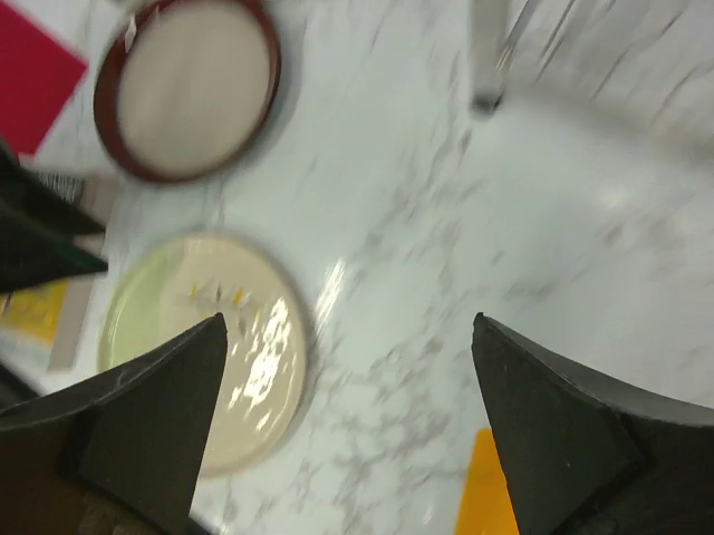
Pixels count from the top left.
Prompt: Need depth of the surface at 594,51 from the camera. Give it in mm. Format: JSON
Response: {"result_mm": 358}

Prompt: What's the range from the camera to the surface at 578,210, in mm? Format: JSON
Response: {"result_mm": 341}

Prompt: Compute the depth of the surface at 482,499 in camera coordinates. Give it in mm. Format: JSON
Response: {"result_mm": 323}

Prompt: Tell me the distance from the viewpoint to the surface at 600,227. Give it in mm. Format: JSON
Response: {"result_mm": 335}

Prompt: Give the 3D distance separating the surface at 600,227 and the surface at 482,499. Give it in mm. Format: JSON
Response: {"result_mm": 226}

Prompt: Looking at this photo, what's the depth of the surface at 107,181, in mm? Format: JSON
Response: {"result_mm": 458}

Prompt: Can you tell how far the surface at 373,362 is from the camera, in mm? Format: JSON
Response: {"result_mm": 361}

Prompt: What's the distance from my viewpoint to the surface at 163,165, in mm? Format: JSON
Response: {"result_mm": 445}

